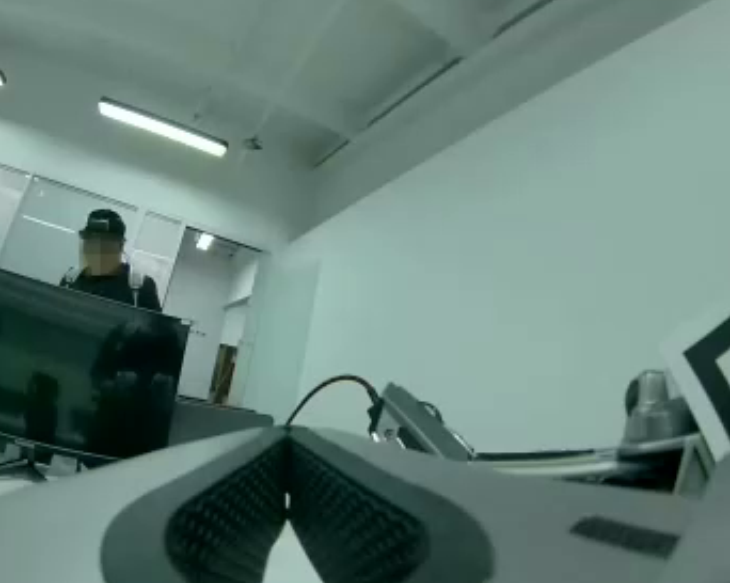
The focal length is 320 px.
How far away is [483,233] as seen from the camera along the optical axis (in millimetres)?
1514

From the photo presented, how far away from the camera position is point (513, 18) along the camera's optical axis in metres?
1.67

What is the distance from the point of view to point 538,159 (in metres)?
1.34

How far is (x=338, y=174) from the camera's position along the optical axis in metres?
3.18

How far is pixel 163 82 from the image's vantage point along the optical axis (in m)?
2.30

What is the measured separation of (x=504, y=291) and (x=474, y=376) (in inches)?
14.90

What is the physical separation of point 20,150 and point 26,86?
0.75 m

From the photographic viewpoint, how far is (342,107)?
9.111 feet

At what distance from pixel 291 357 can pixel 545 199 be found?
7.090ft

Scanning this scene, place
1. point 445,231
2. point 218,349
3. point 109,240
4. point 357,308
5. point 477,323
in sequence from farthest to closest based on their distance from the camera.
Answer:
point 218,349 → point 357,308 → point 445,231 → point 477,323 → point 109,240

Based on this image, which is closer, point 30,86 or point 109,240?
point 109,240

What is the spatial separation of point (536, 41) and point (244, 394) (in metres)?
3.77

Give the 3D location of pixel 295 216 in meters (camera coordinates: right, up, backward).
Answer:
(-0.761, 0.844, -3.490)

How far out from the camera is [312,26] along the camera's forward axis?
192.8cm

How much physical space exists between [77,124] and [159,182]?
3.411ft

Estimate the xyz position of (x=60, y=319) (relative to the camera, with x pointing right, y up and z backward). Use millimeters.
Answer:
(-635, -71, -493)

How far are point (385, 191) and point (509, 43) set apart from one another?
4.262 ft

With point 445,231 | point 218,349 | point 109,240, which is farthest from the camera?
point 218,349

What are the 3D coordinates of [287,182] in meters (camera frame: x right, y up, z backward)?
(-0.855, 1.245, -3.452)

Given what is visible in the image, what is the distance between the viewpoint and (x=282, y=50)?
6.914 ft

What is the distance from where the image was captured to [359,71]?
2.36 m

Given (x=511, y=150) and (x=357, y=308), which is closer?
(x=511, y=150)

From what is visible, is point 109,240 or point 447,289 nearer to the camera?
point 109,240
